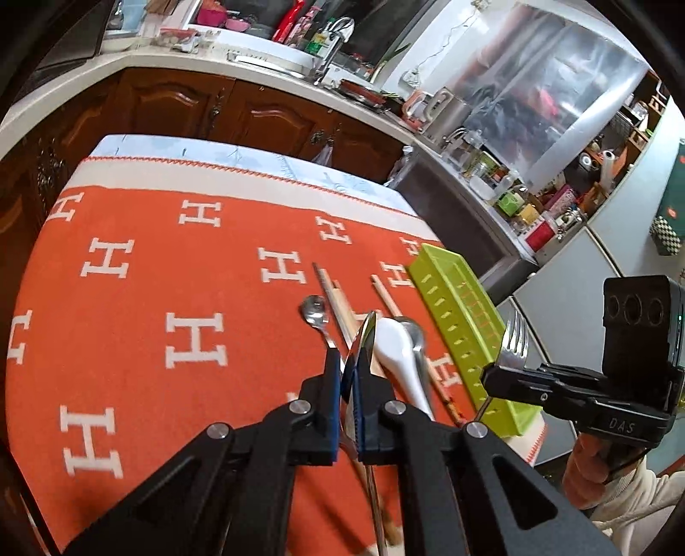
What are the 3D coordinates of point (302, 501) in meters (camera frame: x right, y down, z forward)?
(-0.027, 0.143, 0.134)

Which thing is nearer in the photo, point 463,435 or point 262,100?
point 463,435

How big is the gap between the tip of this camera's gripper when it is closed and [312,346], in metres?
0.098

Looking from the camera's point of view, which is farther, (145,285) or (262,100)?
(262,100)

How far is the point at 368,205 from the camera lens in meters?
0.472

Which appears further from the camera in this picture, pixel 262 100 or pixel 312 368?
pixel 262 100

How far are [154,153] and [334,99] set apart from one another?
647 millimetres

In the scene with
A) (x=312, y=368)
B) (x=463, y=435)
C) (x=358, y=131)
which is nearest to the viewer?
(x=463, y=435)

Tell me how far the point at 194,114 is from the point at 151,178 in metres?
0.530

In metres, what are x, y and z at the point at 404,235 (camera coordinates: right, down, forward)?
(0.118, -0.102, 0.472)

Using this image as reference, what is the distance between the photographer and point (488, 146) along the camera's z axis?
954 mm

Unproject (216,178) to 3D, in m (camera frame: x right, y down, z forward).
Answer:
(-0.165, -0.148, 0.297)

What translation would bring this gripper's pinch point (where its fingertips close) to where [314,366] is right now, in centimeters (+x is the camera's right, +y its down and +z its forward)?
(-2.2, 2.9, 8.1)

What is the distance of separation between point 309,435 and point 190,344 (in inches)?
5.49

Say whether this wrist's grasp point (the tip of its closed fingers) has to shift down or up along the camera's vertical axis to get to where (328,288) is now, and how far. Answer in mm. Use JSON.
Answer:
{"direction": "up", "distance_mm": 36}

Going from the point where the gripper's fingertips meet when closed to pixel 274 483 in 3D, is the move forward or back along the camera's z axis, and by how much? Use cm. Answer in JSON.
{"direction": "back", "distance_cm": 8.1}

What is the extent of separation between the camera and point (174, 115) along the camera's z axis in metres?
0.522

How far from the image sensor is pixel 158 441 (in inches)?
4.48

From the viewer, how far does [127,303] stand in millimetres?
152

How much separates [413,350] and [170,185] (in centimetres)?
33.0

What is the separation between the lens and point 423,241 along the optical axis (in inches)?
19.84

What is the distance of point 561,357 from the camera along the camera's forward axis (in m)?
0.542

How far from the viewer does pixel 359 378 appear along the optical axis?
0.095 metres

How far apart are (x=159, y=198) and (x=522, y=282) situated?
95.3cm

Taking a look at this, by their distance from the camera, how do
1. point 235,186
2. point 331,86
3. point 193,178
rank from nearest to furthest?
1. point 193,178
2. point 235,186
3. point 331,86

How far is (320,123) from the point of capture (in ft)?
2.495

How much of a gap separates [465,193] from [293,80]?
2.211 ft
